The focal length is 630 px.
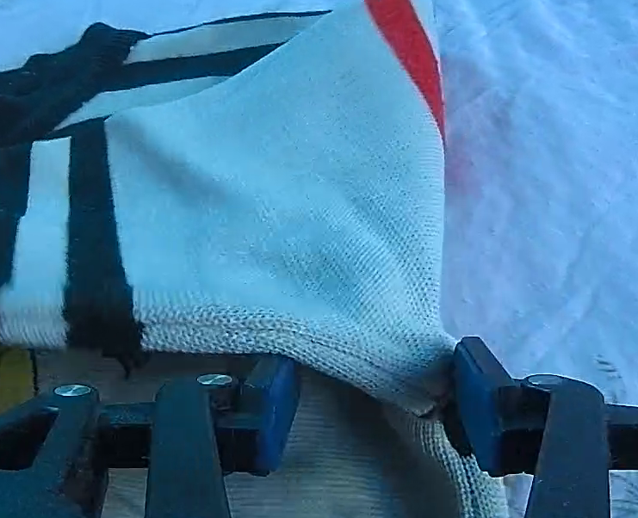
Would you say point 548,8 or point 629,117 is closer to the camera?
point 629,117

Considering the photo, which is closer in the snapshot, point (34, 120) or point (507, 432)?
point (507, 432)

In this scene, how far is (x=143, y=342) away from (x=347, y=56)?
4.87 inches

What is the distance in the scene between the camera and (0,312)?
185 mm

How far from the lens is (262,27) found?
306 millimetres

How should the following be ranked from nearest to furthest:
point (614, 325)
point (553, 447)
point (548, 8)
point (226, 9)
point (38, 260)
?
point (553, 447) → point (614, 325) → point (38, 260) → point (548, 8) → point (226, 9)

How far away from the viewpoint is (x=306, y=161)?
19.4cm

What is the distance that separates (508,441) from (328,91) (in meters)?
0.148

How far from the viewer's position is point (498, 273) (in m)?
0.199

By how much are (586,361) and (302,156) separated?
10.5 cm

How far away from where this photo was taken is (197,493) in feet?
0.227

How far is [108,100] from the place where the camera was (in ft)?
0.991

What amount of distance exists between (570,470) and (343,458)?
0.091m

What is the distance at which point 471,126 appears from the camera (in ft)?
0.800

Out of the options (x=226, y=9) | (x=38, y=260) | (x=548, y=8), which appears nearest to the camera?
(x=38, y=260)

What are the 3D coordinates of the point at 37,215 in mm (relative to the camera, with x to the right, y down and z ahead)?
(-104, -14, 220)

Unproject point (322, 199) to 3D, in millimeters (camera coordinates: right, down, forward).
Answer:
(1, -17, 180)

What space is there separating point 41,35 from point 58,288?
0.939 feet

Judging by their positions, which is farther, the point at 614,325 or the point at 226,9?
the point at 226,9

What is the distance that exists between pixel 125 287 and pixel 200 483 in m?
0.105

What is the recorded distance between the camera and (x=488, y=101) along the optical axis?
0.250 metres

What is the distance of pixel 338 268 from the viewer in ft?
0.520

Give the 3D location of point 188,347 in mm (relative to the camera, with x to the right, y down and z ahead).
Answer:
(-32, 22, 154)
